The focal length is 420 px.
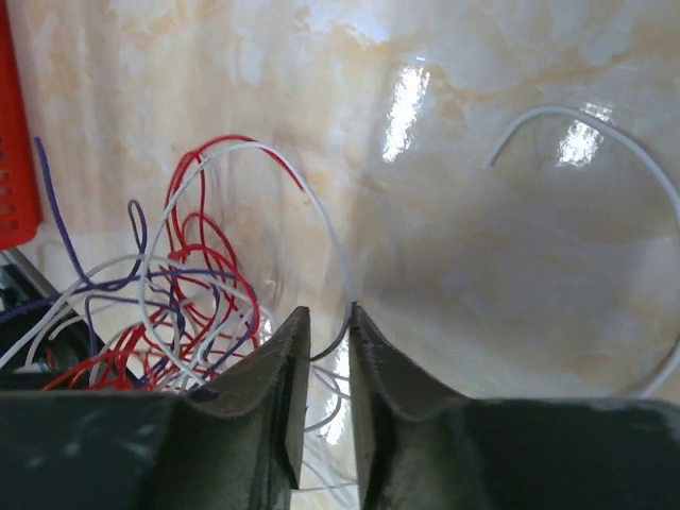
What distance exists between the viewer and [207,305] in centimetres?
22.4

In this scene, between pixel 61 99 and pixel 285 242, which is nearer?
pixel 285 242

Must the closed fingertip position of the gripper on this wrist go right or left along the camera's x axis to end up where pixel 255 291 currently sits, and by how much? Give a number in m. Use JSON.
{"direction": "left", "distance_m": 0.037}

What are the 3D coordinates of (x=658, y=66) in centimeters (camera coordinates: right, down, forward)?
(6.9, -4.1, 8.9)

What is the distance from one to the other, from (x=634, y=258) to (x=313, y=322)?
0.118 meters

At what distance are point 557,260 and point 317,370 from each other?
0.369ft

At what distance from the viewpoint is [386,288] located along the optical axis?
15.0cm

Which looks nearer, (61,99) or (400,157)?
(400,157)

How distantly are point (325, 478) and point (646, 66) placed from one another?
7.93 inches

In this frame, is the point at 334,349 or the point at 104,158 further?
the point at 104,158

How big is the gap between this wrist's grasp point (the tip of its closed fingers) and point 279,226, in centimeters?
4.9

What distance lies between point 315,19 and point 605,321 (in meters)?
0.129

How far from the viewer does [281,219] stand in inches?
6.90

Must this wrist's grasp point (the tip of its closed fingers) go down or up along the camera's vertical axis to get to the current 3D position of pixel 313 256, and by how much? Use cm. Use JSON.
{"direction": "up", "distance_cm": 2.1}

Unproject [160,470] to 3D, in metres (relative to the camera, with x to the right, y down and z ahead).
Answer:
(-0.013, 0.016, 0.030)

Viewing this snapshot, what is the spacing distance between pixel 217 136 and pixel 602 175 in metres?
0.152

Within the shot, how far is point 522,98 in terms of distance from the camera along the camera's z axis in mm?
107

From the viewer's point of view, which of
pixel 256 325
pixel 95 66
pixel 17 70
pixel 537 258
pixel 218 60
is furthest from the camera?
pixel 17 70

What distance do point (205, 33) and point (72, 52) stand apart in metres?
0.138

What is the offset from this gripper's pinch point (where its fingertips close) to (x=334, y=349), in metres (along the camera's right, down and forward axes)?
(0.001, 0.018, 0.026)

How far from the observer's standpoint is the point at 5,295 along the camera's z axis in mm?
468

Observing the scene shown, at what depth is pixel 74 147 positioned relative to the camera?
11.34 inches

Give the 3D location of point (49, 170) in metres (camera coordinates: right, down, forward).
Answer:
(-0.225, -0.068, 0.319)

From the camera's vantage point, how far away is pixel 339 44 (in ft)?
0.448

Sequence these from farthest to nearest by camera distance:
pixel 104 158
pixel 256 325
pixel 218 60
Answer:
pixel 104 158 > pixel 256 325 > pixel 218 60

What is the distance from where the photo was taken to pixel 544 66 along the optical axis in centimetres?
10.2

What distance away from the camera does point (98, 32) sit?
23.0 centimetres
